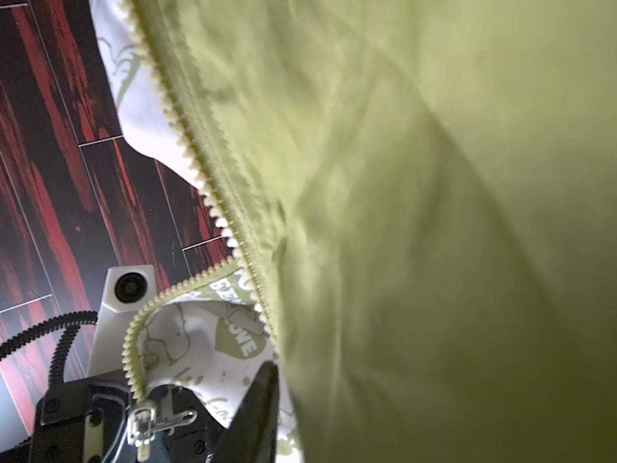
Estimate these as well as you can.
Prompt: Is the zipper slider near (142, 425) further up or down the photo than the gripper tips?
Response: Down

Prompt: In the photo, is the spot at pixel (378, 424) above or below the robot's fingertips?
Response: Below

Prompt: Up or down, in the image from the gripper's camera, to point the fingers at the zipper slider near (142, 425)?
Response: Down

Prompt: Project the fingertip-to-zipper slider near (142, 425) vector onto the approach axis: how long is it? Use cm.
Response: 3.7 cm

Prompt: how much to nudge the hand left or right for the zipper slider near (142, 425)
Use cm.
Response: 8.6 cm left

